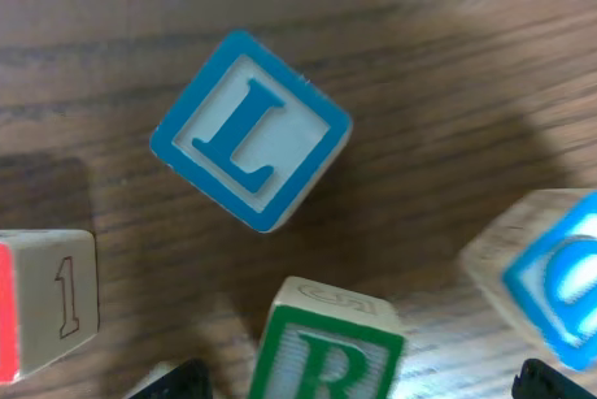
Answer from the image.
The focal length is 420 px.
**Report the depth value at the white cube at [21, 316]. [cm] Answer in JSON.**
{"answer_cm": 8.6}

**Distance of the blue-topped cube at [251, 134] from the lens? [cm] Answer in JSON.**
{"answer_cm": 8.4}

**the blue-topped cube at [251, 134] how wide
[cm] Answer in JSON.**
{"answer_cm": 3.1}

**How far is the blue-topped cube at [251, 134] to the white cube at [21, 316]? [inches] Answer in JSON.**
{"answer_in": 2.4}

